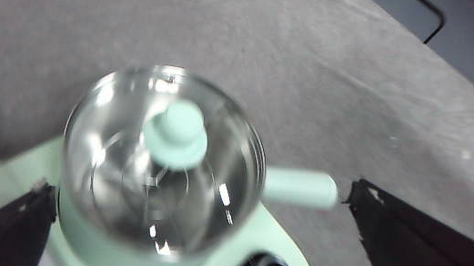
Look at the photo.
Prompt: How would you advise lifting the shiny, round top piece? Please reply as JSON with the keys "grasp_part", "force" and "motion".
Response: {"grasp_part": "raised knob in the middle", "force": "gentle but firm", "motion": "straight up, slowly"}

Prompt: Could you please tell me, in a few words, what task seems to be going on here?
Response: Handling small cookware

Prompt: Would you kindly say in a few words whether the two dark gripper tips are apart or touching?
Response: Spread apart

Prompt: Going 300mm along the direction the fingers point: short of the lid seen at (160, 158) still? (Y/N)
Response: N

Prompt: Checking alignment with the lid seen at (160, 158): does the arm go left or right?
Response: left

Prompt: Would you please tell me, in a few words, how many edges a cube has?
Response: Twelve edges

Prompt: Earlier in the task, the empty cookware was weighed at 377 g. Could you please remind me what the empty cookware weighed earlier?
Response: The empty cookware weighed 377 g.

